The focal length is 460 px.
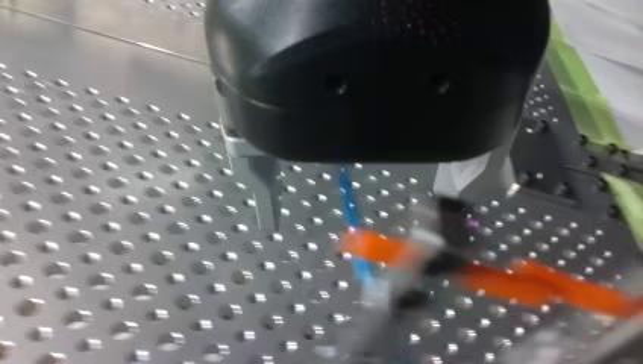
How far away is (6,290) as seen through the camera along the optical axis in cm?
19.7

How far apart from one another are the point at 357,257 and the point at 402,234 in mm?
38

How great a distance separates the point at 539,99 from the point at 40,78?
0.421m

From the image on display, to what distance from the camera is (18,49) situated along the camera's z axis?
31.1 centimetres

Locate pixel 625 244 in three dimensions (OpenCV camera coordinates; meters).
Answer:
(0.210, 0.034, 0.325)

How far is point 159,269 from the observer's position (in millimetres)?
222

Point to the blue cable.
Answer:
(346,199)

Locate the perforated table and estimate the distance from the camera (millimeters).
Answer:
[114, 228], 232 millimeters

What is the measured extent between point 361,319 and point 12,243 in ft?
0.550

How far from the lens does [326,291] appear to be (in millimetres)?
236

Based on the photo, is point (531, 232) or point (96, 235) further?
point (531, 232)

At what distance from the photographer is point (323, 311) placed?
0.228 metres

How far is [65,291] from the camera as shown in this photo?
20.3 cm

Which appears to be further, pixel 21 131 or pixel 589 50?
pixel 589 50

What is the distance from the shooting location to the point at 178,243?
23.5cm

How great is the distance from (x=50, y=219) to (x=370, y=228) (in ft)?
0.554

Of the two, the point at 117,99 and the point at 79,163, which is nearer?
the point at 79,163

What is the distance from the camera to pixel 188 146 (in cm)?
28.6

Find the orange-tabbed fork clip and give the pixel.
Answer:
(395, 252)

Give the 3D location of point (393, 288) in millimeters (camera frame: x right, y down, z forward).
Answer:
(36, 50, 248)
